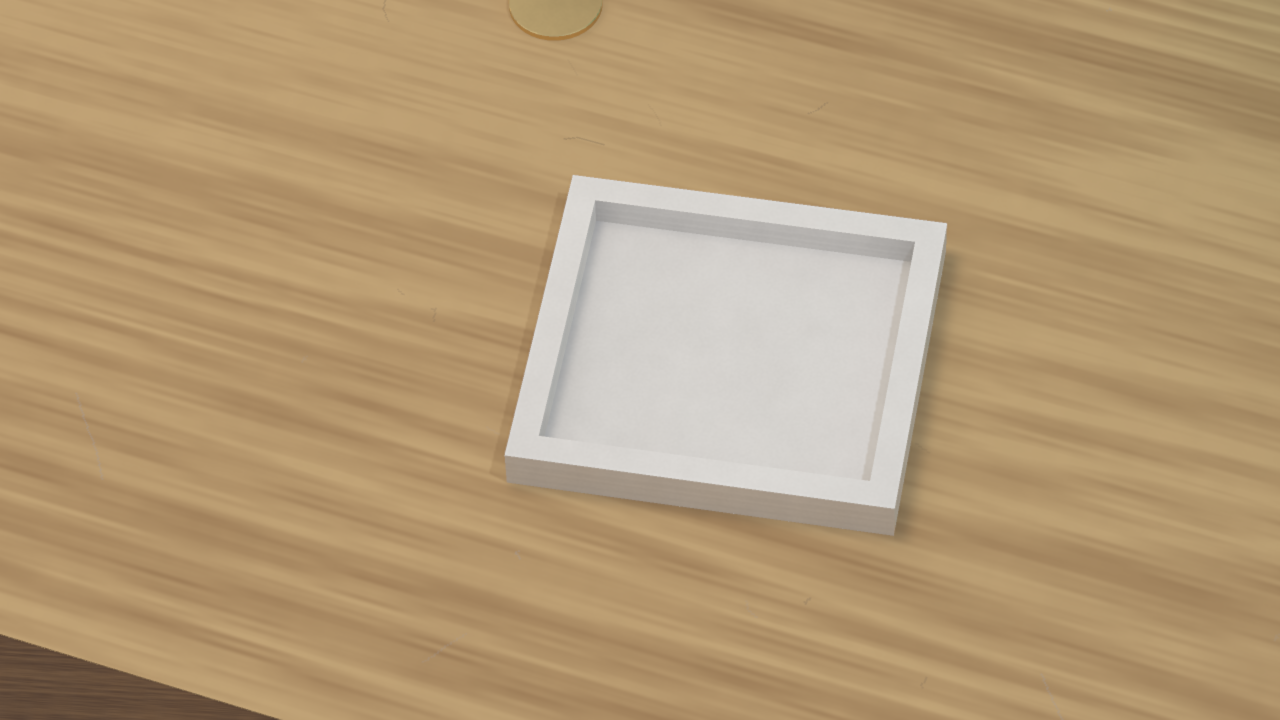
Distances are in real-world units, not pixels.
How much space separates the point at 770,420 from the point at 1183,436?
97 millimetres

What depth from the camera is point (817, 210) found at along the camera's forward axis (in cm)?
115.5

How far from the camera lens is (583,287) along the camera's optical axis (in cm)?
115.3

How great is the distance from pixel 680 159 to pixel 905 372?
9.1 centimetres

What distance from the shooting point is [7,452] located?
113.3 cm

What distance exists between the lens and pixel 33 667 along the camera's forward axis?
83.48 inches

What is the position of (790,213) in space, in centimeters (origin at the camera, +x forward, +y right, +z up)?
(115.5, 3.6, 3.5)

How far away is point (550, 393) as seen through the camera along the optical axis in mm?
1128

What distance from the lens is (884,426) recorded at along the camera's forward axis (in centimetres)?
111.7

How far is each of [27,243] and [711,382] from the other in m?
0.173

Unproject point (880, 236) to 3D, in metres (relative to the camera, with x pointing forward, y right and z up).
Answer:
(1.150, 0.058, 0.030)

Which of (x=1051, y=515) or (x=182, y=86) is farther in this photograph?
(x=182, y=86)

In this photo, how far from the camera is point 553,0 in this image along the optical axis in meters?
1.208

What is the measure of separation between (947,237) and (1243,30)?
10.0 cm

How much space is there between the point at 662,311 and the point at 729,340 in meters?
0.018

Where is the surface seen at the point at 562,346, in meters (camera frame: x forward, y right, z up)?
(1.137, -0.018, 0.003)

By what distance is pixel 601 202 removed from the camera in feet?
3.803

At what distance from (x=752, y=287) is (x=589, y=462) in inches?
2.70

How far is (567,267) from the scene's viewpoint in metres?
1.147

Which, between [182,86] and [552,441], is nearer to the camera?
[552,441]
